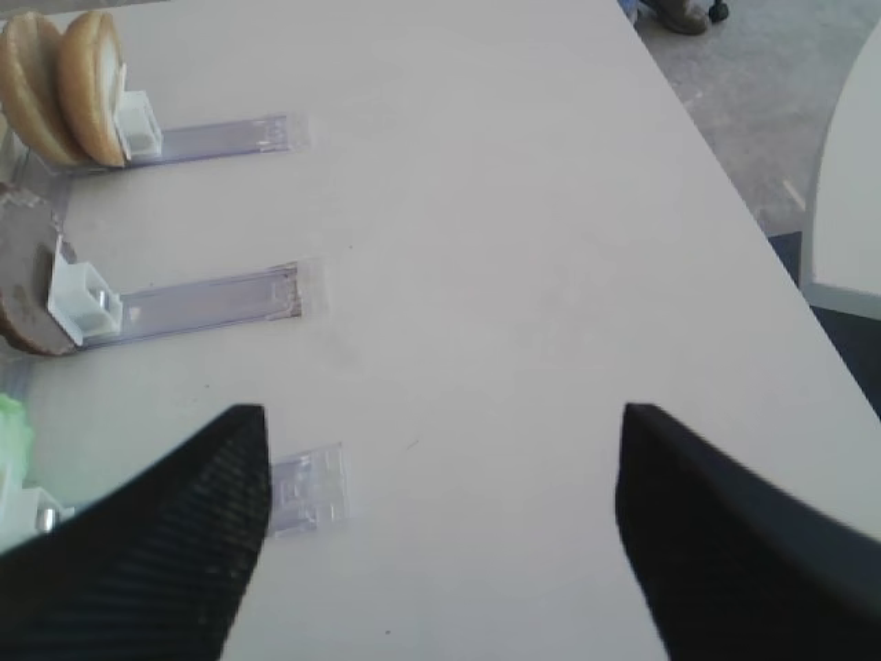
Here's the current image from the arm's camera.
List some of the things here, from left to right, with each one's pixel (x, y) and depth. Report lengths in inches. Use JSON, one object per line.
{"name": "white plastic block", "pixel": [21, 510], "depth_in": 11.3}
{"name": "white plastic block", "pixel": [80, 300], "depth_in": 14.1}
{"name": "white plastic block", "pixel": [138, 130], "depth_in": 17.8}
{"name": "clear plastic rail", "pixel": [274, 132], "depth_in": 19.1}
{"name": "clear plastic rail", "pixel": [296, 288], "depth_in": 15.8}
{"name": "clear plastic rail", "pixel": [309, 488], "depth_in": 12.9}
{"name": "white table", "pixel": [523, 234], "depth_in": 16.6}
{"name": "white table", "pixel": [841, 238], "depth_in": 19.5}

